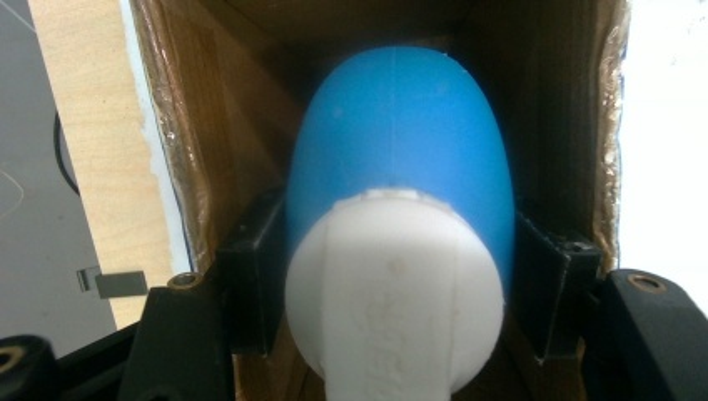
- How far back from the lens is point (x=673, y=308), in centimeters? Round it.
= 6
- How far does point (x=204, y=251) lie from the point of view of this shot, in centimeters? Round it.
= 8
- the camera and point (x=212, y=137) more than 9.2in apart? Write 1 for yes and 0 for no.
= 0
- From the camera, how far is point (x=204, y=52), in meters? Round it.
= 0.10
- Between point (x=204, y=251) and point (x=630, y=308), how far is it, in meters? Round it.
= 0.08
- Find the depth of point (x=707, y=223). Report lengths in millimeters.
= 225
